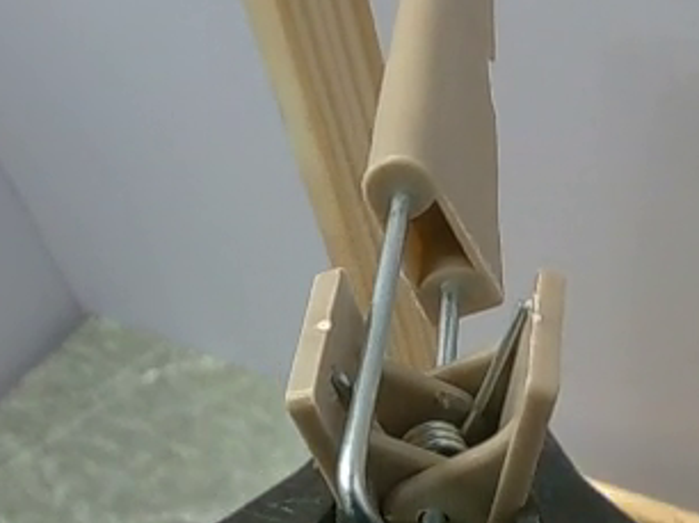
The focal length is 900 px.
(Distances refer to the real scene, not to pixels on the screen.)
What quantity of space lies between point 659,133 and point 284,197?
315mm

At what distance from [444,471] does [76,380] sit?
0.902m

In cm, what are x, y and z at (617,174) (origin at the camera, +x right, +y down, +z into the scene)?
(15.0, -4.9, 49.0)

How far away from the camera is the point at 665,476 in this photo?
631 millimetres

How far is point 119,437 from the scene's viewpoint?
87.0 centimetres

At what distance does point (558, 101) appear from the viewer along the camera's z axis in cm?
48.4

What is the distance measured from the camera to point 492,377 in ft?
0.364

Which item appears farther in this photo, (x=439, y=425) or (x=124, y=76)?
(x=124, y=76)

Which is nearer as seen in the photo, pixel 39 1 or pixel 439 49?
pixel 439 49

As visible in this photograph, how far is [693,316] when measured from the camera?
520 millimetres

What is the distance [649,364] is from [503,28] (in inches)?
9.48

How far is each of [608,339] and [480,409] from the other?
49.1cm

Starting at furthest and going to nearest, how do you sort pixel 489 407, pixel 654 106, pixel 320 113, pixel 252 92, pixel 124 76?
pixel 124 76, pixel 252 92, pixel 654 106, pixel 320 113, pixel 489 407

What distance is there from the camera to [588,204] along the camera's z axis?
51.6cm

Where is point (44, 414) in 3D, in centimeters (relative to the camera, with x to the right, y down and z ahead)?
(-29.5, 15.1, 92.3)

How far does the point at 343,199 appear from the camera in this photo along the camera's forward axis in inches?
14.00

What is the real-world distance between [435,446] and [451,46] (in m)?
0.070

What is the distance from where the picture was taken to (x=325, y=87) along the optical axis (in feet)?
1.088

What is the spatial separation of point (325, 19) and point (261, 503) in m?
0.248

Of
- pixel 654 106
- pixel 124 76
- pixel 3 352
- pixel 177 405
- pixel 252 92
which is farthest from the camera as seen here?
pixel 3 352

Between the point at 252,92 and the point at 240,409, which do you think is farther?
the point at 240,409

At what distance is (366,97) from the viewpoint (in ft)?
1.143

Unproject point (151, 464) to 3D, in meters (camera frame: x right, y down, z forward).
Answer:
(-0.175, 0.184, 0.832)
